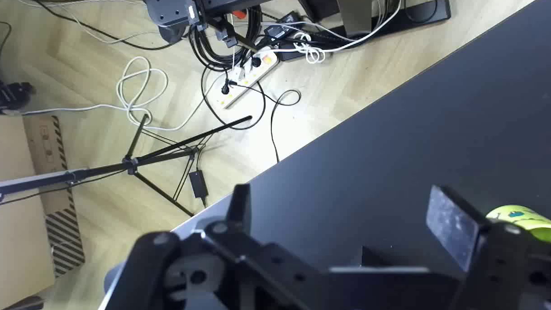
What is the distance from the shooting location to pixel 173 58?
1398 mm

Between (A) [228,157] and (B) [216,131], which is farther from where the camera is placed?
(A) [228,157]

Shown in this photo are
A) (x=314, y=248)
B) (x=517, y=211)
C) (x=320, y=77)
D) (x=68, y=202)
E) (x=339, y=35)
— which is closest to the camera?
(x=517, y=211)

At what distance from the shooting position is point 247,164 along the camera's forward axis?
1406 millimetres

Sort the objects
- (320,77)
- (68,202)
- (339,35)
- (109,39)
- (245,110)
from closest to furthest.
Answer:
(339,35), (320,77), (245,110), (109,39), (68,202)

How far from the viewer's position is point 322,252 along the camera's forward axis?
0.567 metres

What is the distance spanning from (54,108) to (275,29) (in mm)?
1140

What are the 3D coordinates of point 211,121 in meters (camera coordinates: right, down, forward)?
(-0.268, -0.142, 1.397)

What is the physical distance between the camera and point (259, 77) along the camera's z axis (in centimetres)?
130.8

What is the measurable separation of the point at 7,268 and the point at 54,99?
782 mm

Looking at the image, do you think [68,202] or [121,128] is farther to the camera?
[68,202]

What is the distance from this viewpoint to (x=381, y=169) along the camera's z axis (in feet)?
1.720

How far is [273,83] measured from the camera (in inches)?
52.71

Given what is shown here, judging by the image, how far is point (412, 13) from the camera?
1.172m

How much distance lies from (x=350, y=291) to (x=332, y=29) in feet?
4.109

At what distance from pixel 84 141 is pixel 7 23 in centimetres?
68.5

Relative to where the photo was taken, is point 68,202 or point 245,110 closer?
point 245,110

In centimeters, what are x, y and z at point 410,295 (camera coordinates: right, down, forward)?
(3.5, 3.7, 8.6)

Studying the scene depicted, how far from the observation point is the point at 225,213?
0.601 m

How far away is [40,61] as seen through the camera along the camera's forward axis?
1593 millimetres

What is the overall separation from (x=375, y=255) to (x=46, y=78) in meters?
1.721

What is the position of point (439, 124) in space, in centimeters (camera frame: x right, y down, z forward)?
(24.5, -4.6, 49.4)

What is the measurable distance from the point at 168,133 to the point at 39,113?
700 mm
